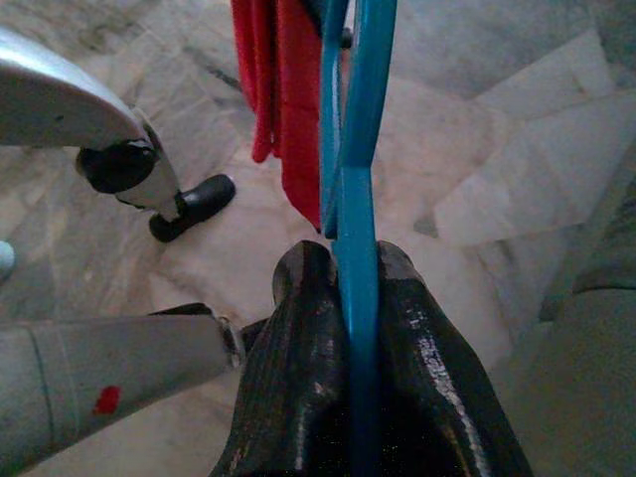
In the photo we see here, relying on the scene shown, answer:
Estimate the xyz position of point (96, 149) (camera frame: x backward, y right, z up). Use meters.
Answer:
(-0.385, -0.212, 0.082)

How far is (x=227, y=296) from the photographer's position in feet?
2.299

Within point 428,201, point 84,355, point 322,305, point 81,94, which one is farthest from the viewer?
point 428,201

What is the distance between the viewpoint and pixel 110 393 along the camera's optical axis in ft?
0.834

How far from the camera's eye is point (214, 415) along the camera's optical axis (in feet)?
2.185

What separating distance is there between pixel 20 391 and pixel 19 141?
19.8cm

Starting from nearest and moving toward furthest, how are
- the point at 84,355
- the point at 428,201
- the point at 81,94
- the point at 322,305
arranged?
the point at 322,305 → the point at 84,355 → the point at 81,94 → the point at 428,201

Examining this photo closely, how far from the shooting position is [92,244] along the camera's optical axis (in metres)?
0.740

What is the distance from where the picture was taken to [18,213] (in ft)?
2.506

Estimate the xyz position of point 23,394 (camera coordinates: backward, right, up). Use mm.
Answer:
(-216, -158, -86)

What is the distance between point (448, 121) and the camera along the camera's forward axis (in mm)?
730

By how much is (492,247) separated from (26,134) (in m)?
0.648

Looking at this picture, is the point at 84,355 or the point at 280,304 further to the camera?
the point at 84,355

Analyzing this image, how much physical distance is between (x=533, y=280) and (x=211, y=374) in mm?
542

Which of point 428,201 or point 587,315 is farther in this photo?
point 428,201

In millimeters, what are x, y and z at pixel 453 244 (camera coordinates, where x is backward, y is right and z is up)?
(-683, 235, -18)

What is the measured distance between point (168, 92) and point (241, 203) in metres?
0.271

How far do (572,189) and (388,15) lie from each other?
0.753m

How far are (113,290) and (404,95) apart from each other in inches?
25.33

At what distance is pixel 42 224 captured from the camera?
75.6 centimetres

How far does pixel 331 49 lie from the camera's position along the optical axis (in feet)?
0.477

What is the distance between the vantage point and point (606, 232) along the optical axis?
1.209 feet
